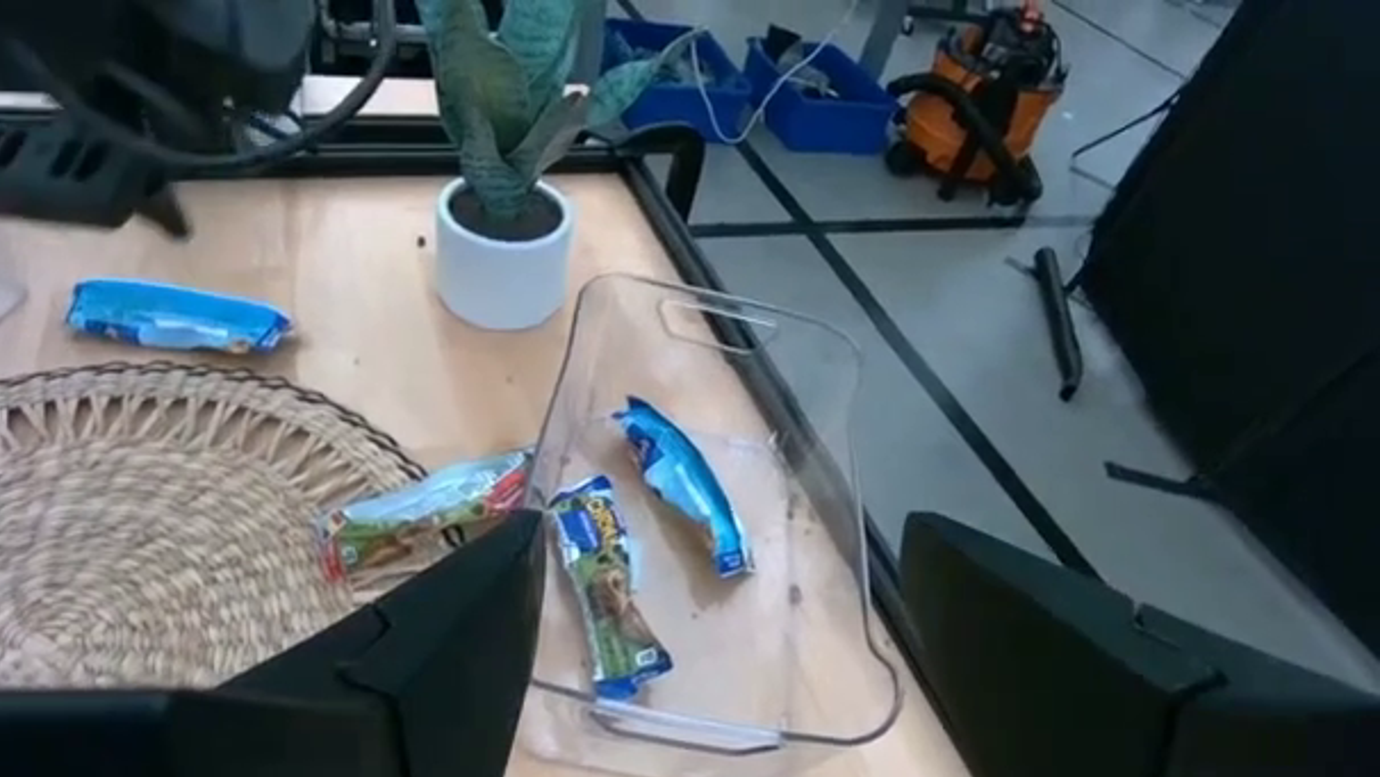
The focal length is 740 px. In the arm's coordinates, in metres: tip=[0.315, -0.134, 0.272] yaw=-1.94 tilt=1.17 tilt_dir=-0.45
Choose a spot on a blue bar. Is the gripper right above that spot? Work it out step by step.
Blue bar: pixel (686, 493)
Going straight down, the gripper lands: below the image
Error right in the image ≈ 0.052 m
Error up in the image ≈ 0.209 m
Image right, in the arm's axes = (cos(yaw), sin(yaw)) = (cos(-1.94), sin(-1.94)) = (-0.361, -0.933)
Image up, in the arm's axes = (-sin(yaw), cos(yaw)) = (0.933, -0.361)
Move = error right * image right + error up * image up = 0.052 * (-0.361, -0.933) + 0.209 * (0.933, -0.361) = (0.176, -0.124) m
Goal = tip + move = (0.315, -0.134) + (0.176, -0.124) = (0.491, -0.258) m
Distance to move = sqrt(0.176^2 + (-0.124)^2) = 0.215 m
Lined up (within 0.02 m)? 0.215 >= 0.02, so no
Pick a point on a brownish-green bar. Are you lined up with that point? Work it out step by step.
Brownish-green bar: pixel (426, 522)
Going straight down, the gripper lands: below the image
Error right in the image ≈ -0.085 m
Error up in the image ≈ 0.164 m
Image right, in the arm's axes = (cos(yaw), sin(yaw)) = (cos(-1.94), sin(-1.94)) = (-0.361, -0.933)
Image up, in the arm's axes = (-sin(yaw), cos(yaw)) = (0.933, -0.361)
Move = error right * image right + error up * image up = -0.085 * (-0.361, -0.933) + 0.164 * (0.933, -0.361) = (0.184, 0.020) m
Goal = tip + move = (0.315, -0.134) + (0.184, 0.020) = (0.499, -0.114) m
Distance to move = sqrt(0.184^2 + 0.020^2) = 0.185 m
Lined up (within 0.02 m)? 0.185 >= 0.02, so no
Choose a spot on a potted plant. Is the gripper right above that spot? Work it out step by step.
Potted plant: pixel (502, 240)
Going straight down, the gripper lands: below the image
Error right in the image ≈ -0.081 m
Error up in the image ≈ 0.368 m
Image right, in the arm's axes = (cos(yaw), sin(yaw)) = (cos(-1.94), sin(-1.94)) = (-0.361, -0.933)
Image up, in the arm's axes = (-sin(yaw), cos(yaw)) = (0.933, -0.361)
Move = error right * image right + error up * image up = -0.081 * (-0.361, -0.933) + 0.368 * (0.933, -0.361) = (0.373, -0.057) m
Goal = tip + move = (0.315, -0.134) + (0.373, -0.057) = (0.688, -0.191) m
Distance to move = sqrt(0.373^2 + (-0.057)^2) = 0.377 m
Lined up (within 0.02 m)? 0.377 >= 0.02, so no
